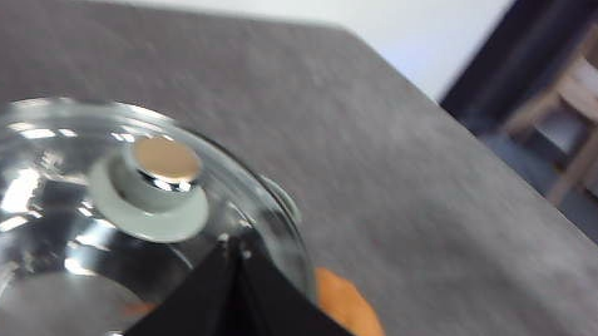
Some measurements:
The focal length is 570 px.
How far does the hand have to reach forward to get level with the lid at (65,213)? A rough figure will do.
Approximately 25 cm.
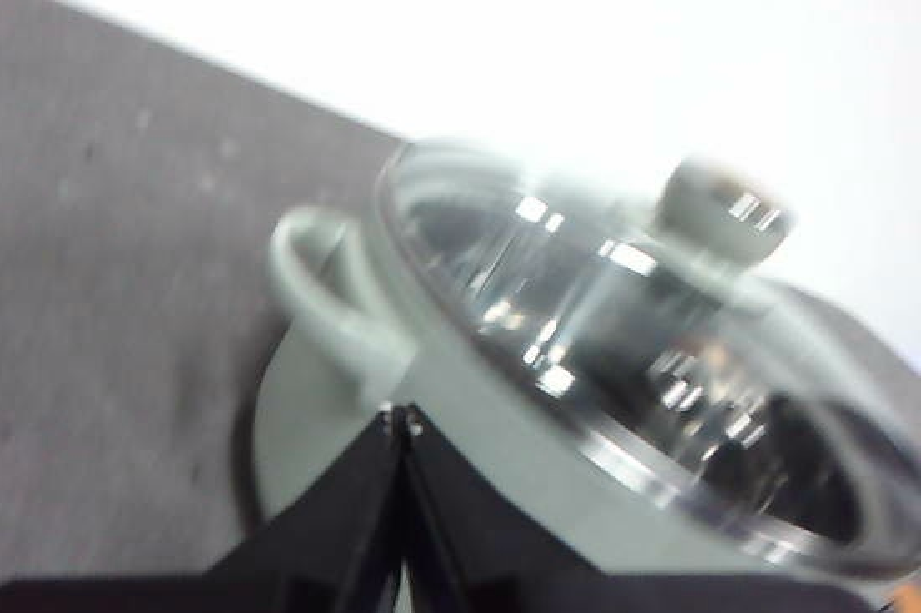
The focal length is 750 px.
How far does the hand have to reach forward to get level with the lid at (785,435)? A rough figure will do.
Approximately 18 cm.
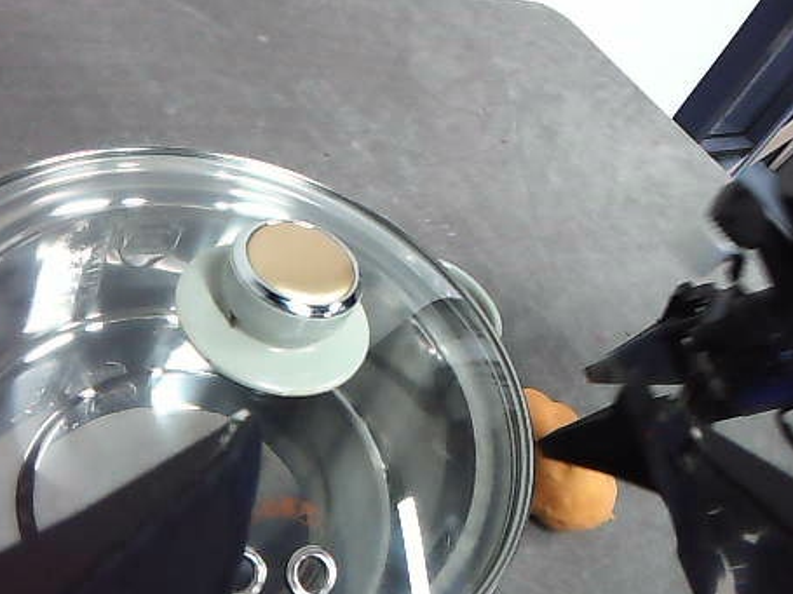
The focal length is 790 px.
How far does the hand have to reach forward to get level with the orange-brown potato at (576,497)? A rough figure will do.
Approximately 27 cm.
